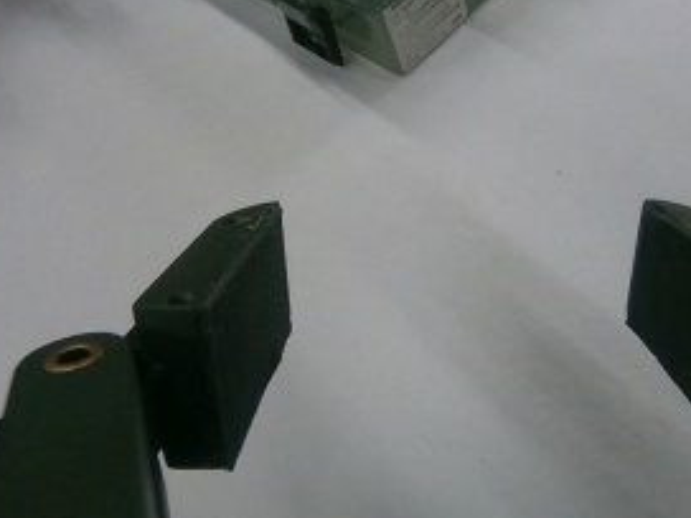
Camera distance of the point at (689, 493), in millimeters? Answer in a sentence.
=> The estimated depth of the point at (689, 493) from the camera is 113 mm.
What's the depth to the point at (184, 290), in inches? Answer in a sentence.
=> The distance from the camera to the point at (184, 290) is 3.0 in.
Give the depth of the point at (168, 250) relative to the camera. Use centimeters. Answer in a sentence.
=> Measured from the camera, the point at (168, 250) is 20.4 cm away.
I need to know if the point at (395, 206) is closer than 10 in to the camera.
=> yes
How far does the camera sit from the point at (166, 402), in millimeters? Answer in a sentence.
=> The point at (166, 402) sits 77 mm from the camera.
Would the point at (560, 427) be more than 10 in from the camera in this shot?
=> no
